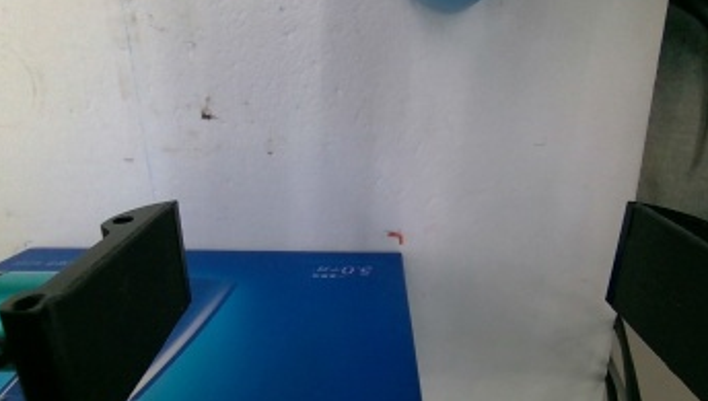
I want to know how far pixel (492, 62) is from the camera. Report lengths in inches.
Somewhere near 9.8 in.
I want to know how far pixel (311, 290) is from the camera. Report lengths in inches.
Somewhere near 9.2 in.
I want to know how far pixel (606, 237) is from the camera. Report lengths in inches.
Somewhere near 10.7 in.
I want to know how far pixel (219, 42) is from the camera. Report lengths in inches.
Somewhere near 9.9 in.
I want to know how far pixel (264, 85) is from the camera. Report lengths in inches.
Somewhere near 10.1 in.
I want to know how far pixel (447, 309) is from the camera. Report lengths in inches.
Somewhere near 11.4 in.
